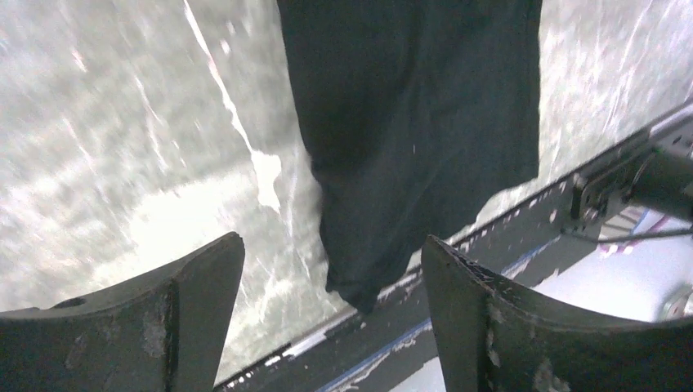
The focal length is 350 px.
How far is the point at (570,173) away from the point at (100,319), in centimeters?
38.3 cm.
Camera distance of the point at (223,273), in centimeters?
12.4 cm.
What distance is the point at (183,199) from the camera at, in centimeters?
18.4 cm.
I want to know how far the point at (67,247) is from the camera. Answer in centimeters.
16.8 cm.
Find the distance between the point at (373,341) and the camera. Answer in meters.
0.298 m.
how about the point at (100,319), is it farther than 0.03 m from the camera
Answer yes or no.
Yes.
